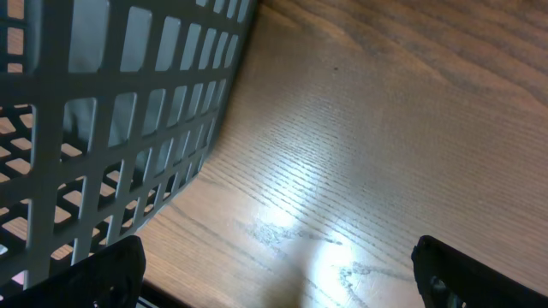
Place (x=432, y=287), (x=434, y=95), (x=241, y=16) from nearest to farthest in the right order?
(x=432, y=287) < (x=241, y=16) < (x=434, y=95)

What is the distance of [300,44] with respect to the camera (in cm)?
25.5

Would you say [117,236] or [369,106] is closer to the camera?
[117,236]

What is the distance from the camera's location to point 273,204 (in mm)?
305

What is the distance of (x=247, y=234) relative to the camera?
1.071ft

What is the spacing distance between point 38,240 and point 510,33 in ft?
1.037

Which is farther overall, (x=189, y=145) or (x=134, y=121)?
(x=189, y=145)

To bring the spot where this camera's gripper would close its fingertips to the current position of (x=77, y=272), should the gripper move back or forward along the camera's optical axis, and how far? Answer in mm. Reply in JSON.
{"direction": "back", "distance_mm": 25}

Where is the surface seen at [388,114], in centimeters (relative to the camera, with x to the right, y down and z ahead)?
(10.1, -3.6, 24.9)

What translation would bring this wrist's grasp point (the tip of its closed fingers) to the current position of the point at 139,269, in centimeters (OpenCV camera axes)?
(-4.7, 0.6, 0.1)

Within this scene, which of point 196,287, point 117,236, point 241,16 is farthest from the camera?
point 196,287

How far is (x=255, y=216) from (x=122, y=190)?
18.4 cm

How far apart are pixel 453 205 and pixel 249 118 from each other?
0.690 ft

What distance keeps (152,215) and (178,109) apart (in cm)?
8.8

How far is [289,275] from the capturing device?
324 mm

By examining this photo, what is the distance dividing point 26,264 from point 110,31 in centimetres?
9.6

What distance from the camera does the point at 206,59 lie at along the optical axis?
7.20 inches

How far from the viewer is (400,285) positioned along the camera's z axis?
11.31 inches

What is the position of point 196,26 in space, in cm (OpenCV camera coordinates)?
(-4.5, -7.2, 15.7)

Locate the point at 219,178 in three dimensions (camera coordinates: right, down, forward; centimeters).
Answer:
(-6.4, 2.7, 31.7)

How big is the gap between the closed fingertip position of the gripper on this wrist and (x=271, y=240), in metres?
0.233

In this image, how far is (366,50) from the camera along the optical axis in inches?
9.45

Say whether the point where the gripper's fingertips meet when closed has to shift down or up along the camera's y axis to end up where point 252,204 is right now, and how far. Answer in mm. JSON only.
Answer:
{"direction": "down", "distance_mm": 23}

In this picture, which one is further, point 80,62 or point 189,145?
point 80,62

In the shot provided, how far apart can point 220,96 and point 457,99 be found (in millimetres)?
200

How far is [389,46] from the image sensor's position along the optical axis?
0.235 meters

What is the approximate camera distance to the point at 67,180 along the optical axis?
0.356ft
